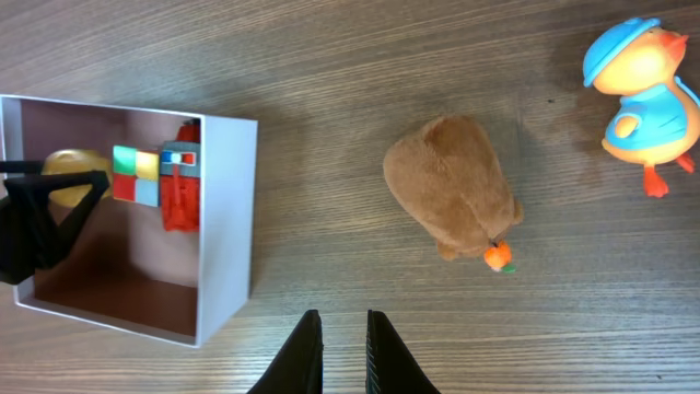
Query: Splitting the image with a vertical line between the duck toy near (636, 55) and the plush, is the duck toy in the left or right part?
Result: right
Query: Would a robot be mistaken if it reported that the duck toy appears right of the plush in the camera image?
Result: no
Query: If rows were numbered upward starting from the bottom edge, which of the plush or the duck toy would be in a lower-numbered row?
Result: the plush
